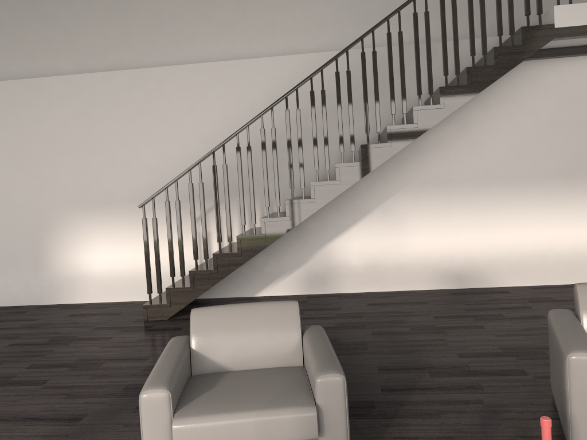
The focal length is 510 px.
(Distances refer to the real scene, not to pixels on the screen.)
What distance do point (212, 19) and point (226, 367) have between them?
229 inches

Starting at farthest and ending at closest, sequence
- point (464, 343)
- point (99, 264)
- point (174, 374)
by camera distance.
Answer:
1. point (99, 264)
2. point (464, 343)
3. point (174, 374)

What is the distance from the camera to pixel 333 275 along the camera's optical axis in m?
6.36

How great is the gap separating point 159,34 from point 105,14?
0.88 meters

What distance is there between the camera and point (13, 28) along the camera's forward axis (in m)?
7.72

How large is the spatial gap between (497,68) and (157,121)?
4064 mm

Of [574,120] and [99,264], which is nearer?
[574,120]

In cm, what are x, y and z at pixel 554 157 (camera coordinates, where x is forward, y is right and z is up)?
(602, 310, 51)

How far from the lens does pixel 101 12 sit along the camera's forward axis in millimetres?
7565

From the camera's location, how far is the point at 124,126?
21.5ft

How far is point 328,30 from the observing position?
722 centimetres

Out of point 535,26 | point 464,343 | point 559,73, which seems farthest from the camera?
point 559,73

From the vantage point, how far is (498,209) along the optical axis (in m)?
6.12

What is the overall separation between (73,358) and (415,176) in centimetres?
419

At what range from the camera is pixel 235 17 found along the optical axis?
24.1ft

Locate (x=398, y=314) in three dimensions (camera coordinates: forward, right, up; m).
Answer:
(5.22, 1.08, -1.17)

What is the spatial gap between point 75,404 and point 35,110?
453 cm

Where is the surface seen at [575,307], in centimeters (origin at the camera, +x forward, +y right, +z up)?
(303, 168, -64)

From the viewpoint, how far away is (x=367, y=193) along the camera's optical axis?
20.6 ft

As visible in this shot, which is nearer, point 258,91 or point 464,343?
point 464,343

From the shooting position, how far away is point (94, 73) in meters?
6.57

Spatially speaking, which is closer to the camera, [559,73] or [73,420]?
[73,420]

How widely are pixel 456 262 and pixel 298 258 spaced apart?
1.93 m
